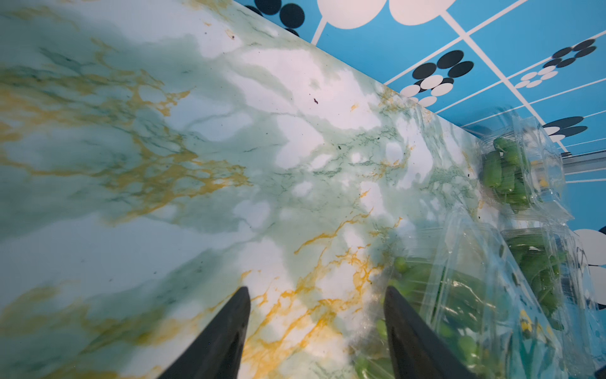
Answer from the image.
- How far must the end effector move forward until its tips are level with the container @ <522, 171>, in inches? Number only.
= 9
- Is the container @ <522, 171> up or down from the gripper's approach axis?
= down
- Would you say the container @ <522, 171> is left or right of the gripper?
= right
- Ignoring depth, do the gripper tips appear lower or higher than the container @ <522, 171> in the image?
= lower
